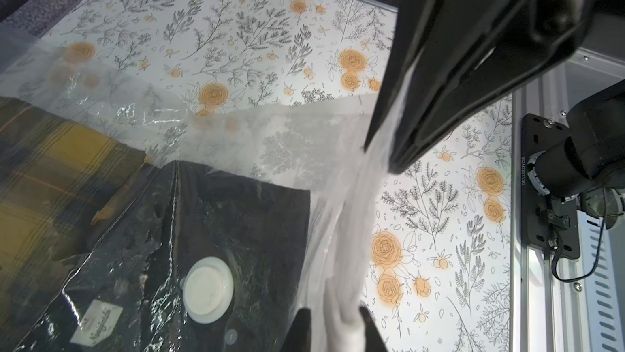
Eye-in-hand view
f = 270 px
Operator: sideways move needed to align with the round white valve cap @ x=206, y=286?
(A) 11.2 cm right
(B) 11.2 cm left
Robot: B
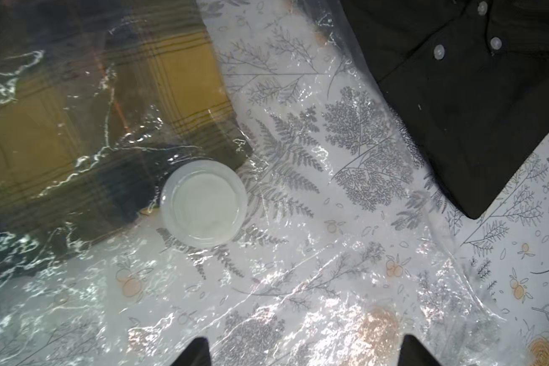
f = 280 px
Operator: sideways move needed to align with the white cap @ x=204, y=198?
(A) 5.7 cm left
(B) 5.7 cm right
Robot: A
